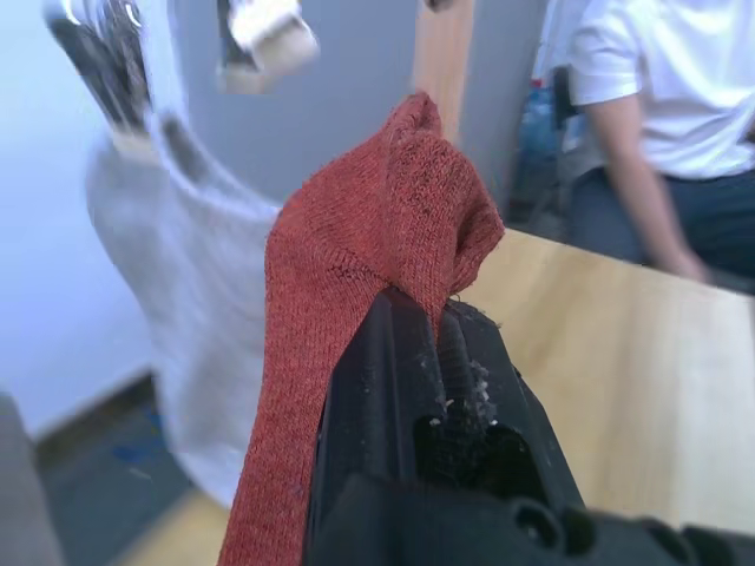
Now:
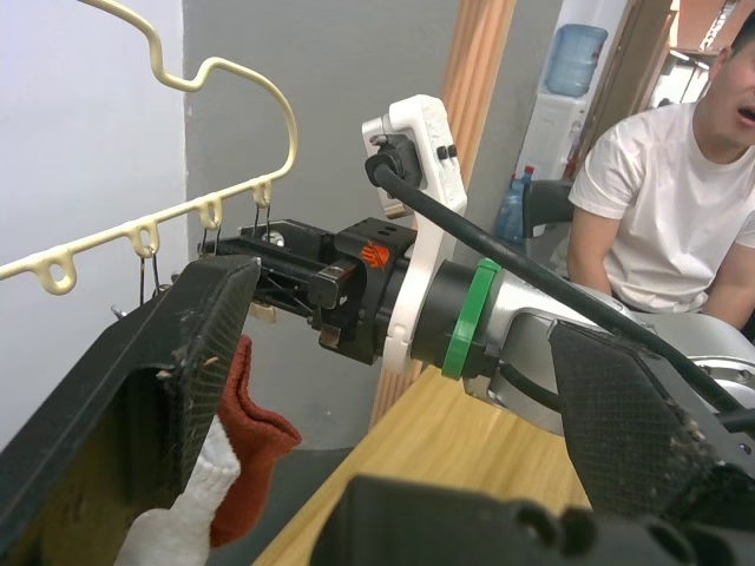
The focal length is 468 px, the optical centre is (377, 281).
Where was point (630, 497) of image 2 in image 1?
on the gripper
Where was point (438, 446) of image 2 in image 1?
hidden
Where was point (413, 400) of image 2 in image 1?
hidden
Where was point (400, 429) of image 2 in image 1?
hidden
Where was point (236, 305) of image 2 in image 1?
on the gripper
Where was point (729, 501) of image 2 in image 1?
on the gripper
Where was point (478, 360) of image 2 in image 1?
moved
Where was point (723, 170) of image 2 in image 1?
out of view
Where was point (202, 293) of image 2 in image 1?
on the gripper
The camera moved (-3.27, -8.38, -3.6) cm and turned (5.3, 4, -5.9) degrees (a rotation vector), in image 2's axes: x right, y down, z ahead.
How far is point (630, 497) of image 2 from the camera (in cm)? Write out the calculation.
In image 1: it moves with the camera, so can't triangulate
Depth by eye ~ 7.5 cm
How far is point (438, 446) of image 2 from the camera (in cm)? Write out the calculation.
In image 1: hidden, so can't triangulate
Depth by eye ~ 44.7 cm
